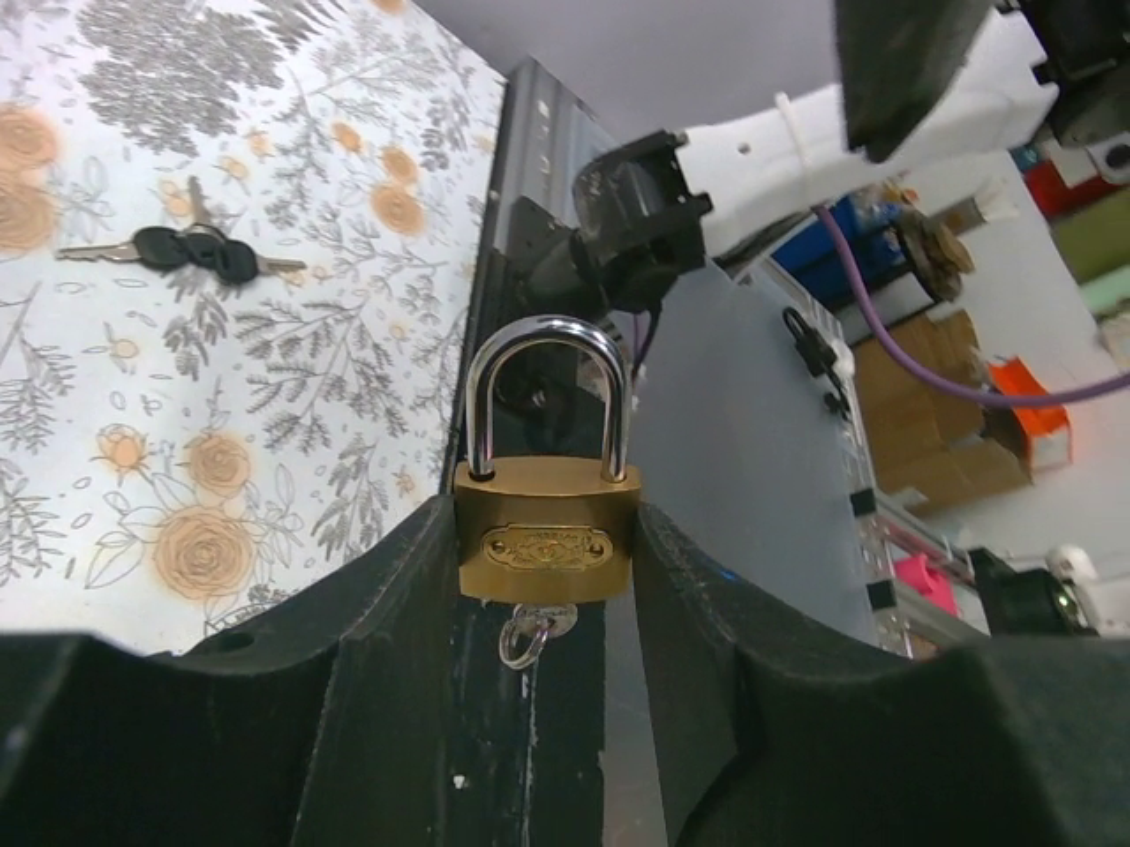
What's the end-to-end length of the brass padlock? A rough figure will do.
2in
Order the brass padlock and the key seen at (x=154, y=246) by distance to the camera: which is closest?
1. the brass padlock
2. the key
1
Does the brass padlock measure wider than 2in across?
1. Yes
2. No
2
